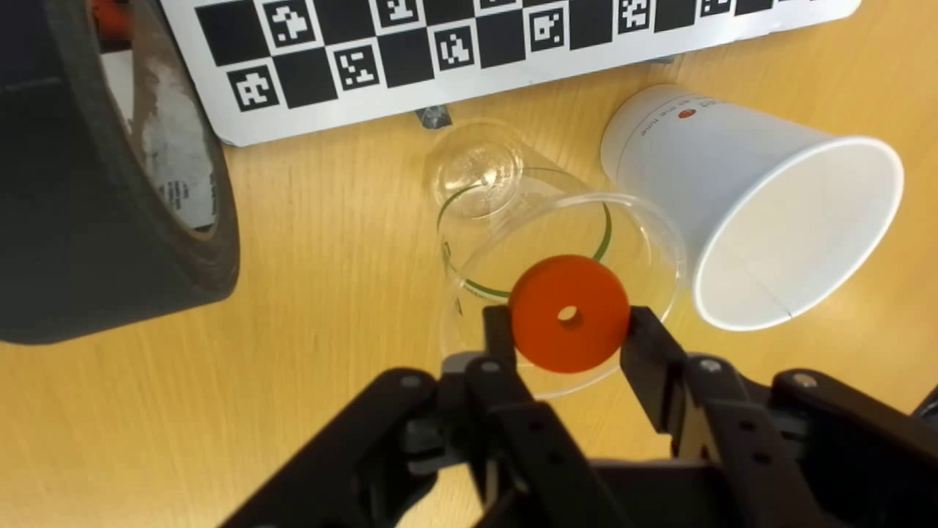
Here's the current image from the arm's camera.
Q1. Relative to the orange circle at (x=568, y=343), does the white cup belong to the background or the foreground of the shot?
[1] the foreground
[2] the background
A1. 2

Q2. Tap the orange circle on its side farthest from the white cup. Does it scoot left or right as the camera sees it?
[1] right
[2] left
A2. 1

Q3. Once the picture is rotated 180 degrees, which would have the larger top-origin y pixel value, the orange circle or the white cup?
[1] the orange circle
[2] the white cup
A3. 2

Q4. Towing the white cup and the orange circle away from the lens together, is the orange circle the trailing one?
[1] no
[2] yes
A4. 2

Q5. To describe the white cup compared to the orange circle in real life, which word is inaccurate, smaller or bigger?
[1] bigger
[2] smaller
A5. 2

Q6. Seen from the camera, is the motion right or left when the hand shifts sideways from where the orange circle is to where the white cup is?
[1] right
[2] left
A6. 1

